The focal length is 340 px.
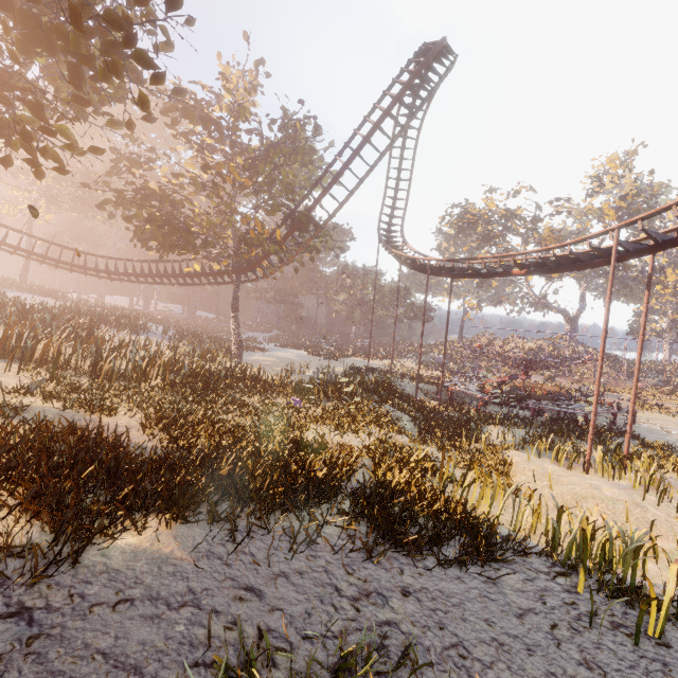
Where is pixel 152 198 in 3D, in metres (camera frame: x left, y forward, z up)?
(11.50, 20.84, 8.63)

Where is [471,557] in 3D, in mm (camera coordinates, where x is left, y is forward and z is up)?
(-2131, 5434, -3506)

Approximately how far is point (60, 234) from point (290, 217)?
49.7m

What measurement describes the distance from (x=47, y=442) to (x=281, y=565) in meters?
4.36

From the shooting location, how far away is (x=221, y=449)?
7.05 m

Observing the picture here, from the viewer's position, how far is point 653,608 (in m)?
4.39

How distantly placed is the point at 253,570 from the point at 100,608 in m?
1.56

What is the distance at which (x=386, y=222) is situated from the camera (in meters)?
31.0

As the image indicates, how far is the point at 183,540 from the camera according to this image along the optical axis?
172 inches

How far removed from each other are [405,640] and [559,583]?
322cm

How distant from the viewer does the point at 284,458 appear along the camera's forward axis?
7.62 m

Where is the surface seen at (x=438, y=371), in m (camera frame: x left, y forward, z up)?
(-11.45, 39.19, -3.74)

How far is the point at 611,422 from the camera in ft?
68.1

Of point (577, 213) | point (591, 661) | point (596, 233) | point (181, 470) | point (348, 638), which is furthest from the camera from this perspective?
point (577, 213)

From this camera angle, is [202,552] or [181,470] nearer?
[202,552]

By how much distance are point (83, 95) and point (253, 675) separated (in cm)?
1030

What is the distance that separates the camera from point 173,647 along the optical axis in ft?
9.66

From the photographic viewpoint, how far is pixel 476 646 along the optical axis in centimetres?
366

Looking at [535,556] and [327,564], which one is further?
[535,556]

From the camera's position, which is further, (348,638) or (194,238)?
(194,238)

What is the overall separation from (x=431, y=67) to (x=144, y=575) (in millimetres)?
24534

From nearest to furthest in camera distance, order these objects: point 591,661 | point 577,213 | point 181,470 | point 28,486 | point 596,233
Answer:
point 591,661 → point 28,486 → point 181,470 → point 596,233 → point 577,213

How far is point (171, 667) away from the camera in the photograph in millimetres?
2773
